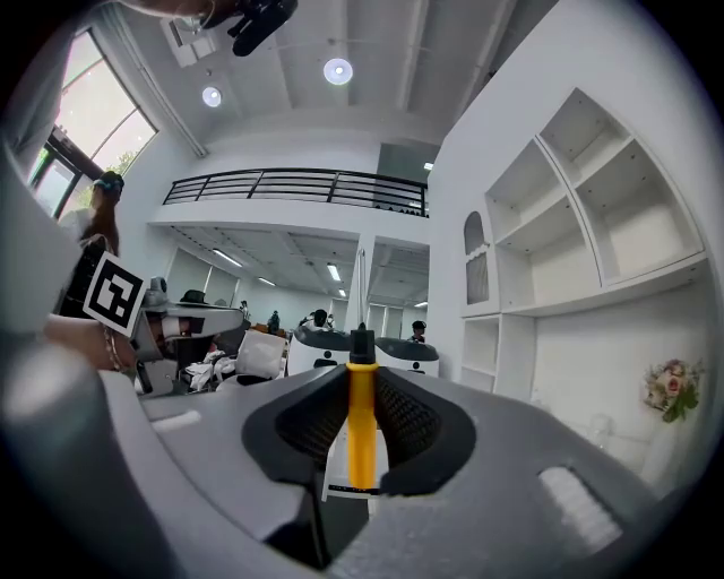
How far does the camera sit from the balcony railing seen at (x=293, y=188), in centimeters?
251.0 cm

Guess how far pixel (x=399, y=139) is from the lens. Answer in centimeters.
280.8 cm

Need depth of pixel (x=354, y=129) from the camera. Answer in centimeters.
280.0 cm

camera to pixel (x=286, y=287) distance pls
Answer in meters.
5.600 m

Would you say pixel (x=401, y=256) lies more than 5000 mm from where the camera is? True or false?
false

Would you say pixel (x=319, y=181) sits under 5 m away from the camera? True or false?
true

